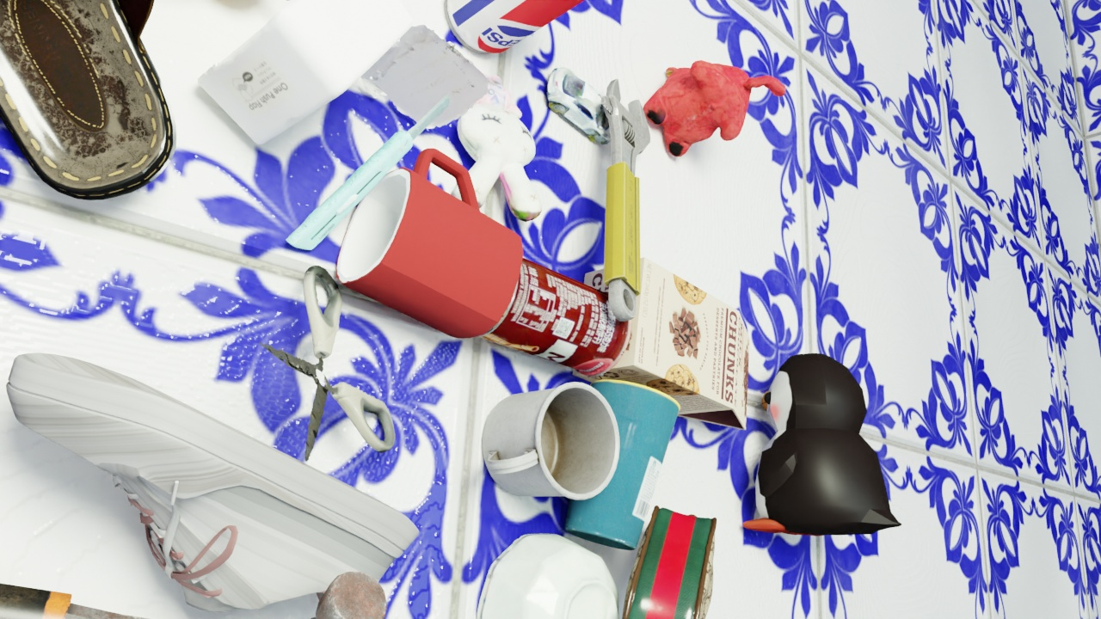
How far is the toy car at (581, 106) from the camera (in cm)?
72.2
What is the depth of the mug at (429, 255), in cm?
54.6
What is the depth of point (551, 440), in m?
0.55
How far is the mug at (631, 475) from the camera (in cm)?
64.0
